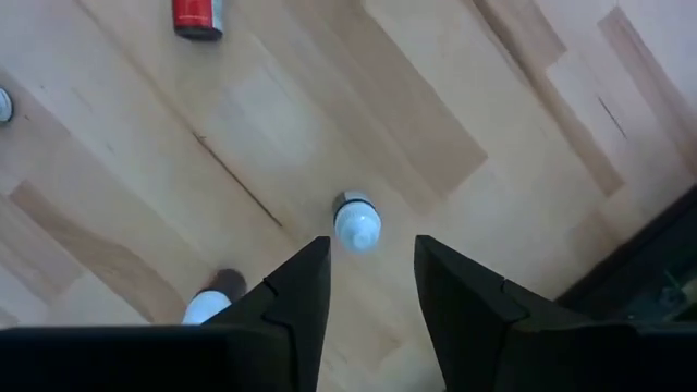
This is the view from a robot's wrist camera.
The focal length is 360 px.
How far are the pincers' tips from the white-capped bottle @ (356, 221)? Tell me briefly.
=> My estimate: 0.025m.
